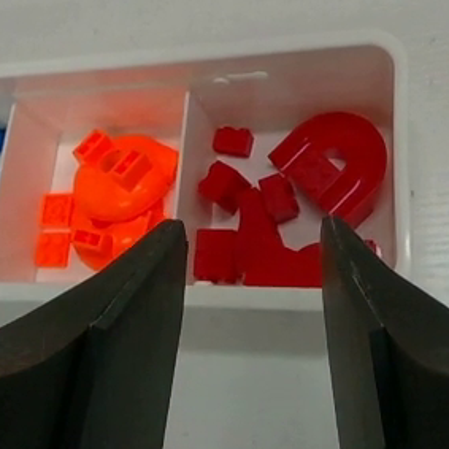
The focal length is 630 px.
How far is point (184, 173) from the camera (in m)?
0.251
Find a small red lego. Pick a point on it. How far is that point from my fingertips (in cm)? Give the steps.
Where the fingertips would meet: pixel (252, 231), depth ≈ 14.9 cm
Small red lego: pixel (224, 184), depth ≈ 25.8 cm
Ahead = object depth - fingertip depth = 25.8 - 14.9 = 10.9 cm
Right of the fingertips ≈ -1.5 cm
Down from the fingertips ≈ -0.5 cm
Distance = √(ahead² + right² + down²) = √(10.9² + (-1.5)² + (-0.5)²) = 11.0 cm
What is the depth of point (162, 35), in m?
0.326
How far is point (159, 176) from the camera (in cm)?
27.6
